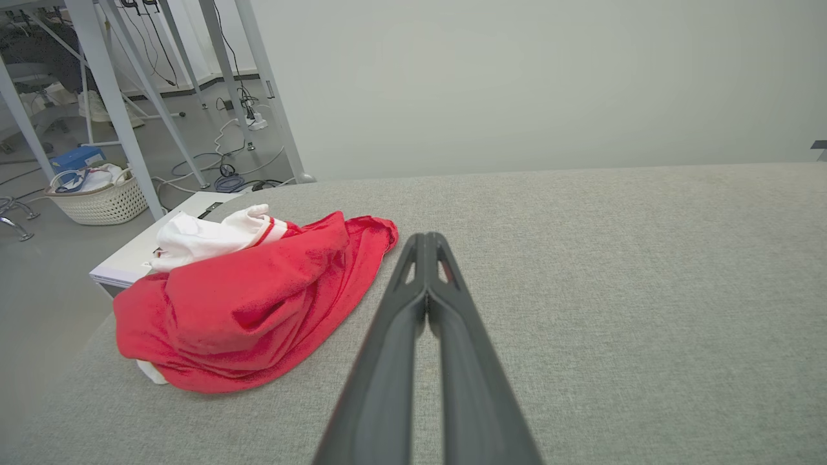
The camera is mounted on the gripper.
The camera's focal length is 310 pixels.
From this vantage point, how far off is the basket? ~1052 mm
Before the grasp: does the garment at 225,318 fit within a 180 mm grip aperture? yep
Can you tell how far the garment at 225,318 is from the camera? ~182 mm
